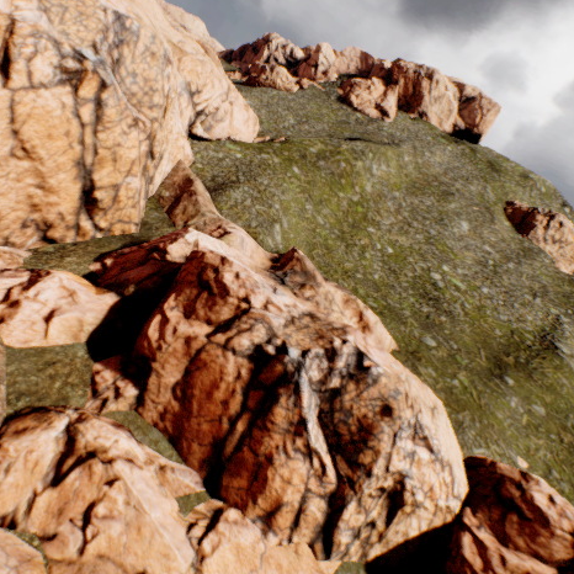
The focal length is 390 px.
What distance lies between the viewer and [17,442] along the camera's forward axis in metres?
13.8

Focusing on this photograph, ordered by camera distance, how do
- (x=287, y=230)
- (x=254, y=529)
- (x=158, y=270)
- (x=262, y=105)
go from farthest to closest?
1. (x=262, y=105)
2. (x=287, y=230)
3. (x=158, y=270)
4. (x=254, y=529)

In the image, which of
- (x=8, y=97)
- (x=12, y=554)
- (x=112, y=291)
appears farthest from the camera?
(x=112, y=291)

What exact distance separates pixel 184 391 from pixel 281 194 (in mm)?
27468

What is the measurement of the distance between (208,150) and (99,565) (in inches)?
1503

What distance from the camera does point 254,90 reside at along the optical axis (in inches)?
2898

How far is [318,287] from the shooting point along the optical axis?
30.0 meters

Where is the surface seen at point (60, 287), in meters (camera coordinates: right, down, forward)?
(-12.38, -0.02, 20.55)

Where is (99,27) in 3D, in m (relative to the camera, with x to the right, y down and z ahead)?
(-10.86, -15.04, 20.51)

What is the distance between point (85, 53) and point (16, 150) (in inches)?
261

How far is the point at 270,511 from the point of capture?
16454mm

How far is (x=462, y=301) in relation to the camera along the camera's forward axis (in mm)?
44074

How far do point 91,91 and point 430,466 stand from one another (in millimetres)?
25610

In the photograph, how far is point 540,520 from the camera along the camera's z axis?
62.1 feet

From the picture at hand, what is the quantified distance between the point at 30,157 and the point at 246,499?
20265mm

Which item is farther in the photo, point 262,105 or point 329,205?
point 262,105

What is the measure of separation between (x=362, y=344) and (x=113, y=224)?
63.2 feet

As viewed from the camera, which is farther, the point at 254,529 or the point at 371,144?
the point at 371,144

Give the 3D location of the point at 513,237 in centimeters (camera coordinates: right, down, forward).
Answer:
(3464, -817, 6418)

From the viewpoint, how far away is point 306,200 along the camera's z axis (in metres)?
43.7

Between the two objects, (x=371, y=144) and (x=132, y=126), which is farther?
(x=371, y=144)

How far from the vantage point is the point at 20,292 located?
19360 millimetres

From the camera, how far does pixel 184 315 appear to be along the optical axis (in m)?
19.9
